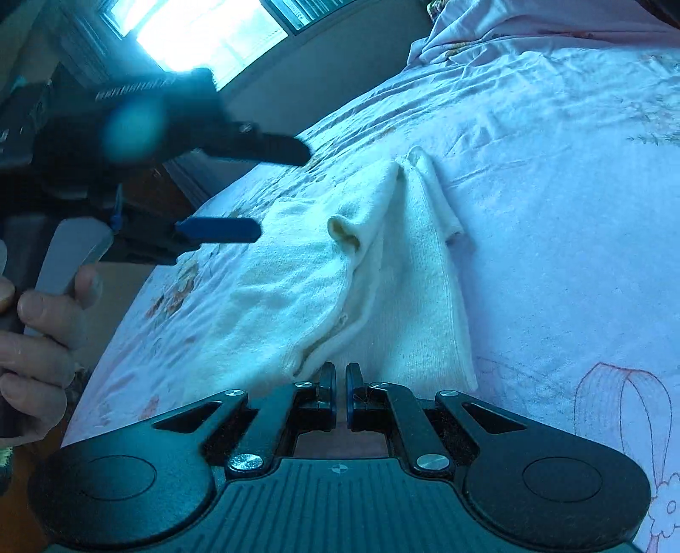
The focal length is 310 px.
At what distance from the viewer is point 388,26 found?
126.8 cm

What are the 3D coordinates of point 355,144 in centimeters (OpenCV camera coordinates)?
(2.9, -26.0, 51.3)

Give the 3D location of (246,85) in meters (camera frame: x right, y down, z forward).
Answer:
(-0.559, -1.261, 1.562)

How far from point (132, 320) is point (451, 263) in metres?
0.834

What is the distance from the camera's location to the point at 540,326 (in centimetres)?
13.0

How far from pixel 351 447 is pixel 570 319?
4.74 inches

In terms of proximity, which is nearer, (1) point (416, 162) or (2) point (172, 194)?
(1) point (416, 162)

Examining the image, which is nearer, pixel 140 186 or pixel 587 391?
pixel 587 391

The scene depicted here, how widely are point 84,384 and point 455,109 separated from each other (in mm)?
2302

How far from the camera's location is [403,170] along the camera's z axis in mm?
282

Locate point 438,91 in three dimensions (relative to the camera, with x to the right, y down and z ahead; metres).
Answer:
(0.176, -0.356, 0.456)

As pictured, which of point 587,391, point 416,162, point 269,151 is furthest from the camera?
point 416,162

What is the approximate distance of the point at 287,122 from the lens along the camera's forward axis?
5.492 feet

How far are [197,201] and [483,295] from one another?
212.7 cm

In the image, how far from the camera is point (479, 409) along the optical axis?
7.7 centimetres

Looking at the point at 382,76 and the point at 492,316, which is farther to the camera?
the point at 382,76

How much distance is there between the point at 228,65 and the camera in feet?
5.234

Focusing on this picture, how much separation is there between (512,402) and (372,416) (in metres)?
0.071

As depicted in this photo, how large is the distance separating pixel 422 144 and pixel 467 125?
6.1 centimetres

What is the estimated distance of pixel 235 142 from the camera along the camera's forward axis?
11.9 cm

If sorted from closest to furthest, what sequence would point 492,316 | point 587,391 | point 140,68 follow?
point 587,391 → point 492,316 → point 140,68

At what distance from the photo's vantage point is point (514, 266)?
16.2 centimetres

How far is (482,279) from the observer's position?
17.1cm
